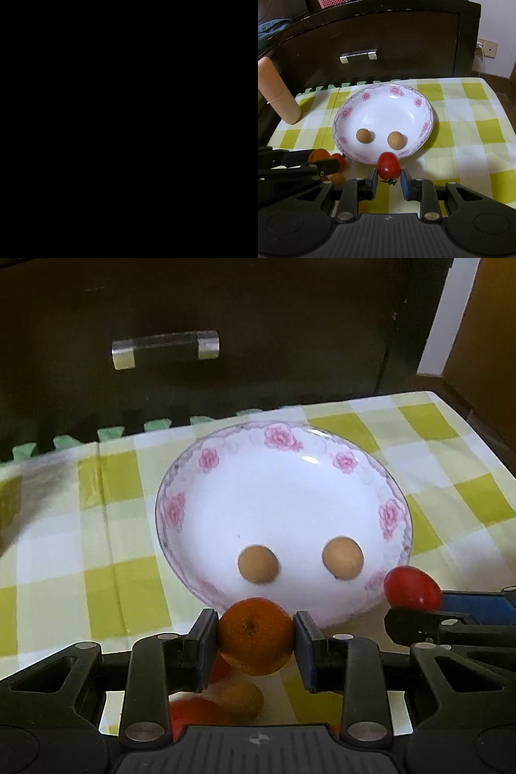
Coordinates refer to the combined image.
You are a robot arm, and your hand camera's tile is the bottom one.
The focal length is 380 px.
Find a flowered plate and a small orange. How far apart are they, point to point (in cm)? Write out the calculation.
Flowered plate: at (360, 474), depth ≈ 29.9 cm
Small orange: at (255, 635), depth ≈ 13.8 cm
Difference across the image ≈ 12.1 cm
Depth difference = 29.9 - 13.8 = 16.1 cm
Straight-line distance = √(difference across the image² + depth difference²) = √(12.1² + 16.1²) = 20.1 cm
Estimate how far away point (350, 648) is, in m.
0.098
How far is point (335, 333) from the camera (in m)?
0.322
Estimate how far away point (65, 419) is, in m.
0.314
